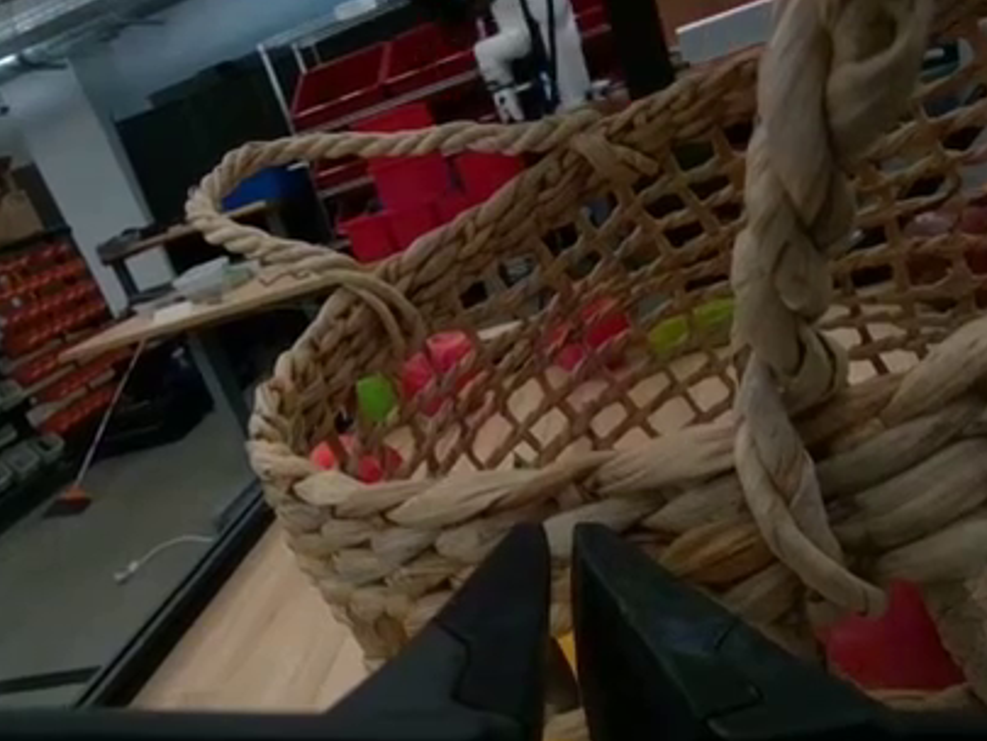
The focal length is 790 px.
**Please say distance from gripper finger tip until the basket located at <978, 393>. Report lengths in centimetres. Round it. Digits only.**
6

